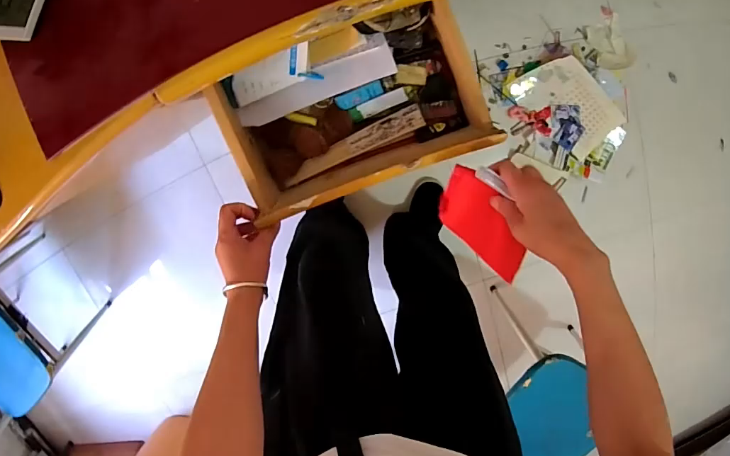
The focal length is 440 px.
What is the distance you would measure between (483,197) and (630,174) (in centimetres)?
94.4

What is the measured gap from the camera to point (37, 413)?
145.0 cm

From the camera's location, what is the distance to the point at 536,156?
1101 millimetres

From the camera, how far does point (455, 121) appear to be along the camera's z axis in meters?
0.568

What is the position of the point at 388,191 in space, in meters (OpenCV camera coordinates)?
(0.063, -0.099, 1.181)

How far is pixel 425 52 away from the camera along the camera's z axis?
55.2 centimetres

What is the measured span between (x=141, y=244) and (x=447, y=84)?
112.7 centimetres

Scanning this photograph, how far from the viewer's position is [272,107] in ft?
1.759

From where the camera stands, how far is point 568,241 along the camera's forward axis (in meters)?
0.389

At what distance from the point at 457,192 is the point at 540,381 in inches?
22.74

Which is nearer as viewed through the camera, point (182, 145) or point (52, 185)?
point (52, 185)

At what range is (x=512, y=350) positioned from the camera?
131.4 centimetres

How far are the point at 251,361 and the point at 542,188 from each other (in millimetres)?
358

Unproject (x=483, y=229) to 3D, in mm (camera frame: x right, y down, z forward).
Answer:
(134, -1, 481)

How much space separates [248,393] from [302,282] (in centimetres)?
35.3

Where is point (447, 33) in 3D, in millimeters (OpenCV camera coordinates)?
(102, -248, 503)

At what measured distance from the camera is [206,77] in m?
0.420

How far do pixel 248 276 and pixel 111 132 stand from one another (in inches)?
9.36

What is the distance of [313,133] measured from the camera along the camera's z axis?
0.556 meters
